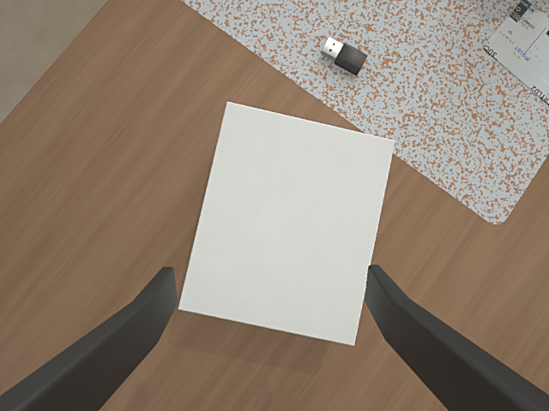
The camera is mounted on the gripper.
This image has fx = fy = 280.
Operator: Figure out whether the surface at (x=312, y=105) or the box at (x=287, y=224) is nearer the camera.
Robot: box at (x=287, y=224)
Operator: Figure out whether the plug at (x=344, y=56) or the surface at (x=346, y=263) is nearer the camera.
Robot: surface at (x=346, y=263)
Operator: Figure out whether the card at (x=524, y=47) or the surface at (x=298, y=145) is nearer the camera.
Robot: surface at (x=298, y=145)
Operator: Figure out whether the surface at (x=443, y=100) or the surface at (x=212, y=252) is nearer the camera.
Robot: surface at (x=212, y=252)
Operator: Figure out whether the surface at (x=252, y=205) or the surface at (x=520, y=122) is nearer the camera.
Robot: surface at (x=252, y=205)
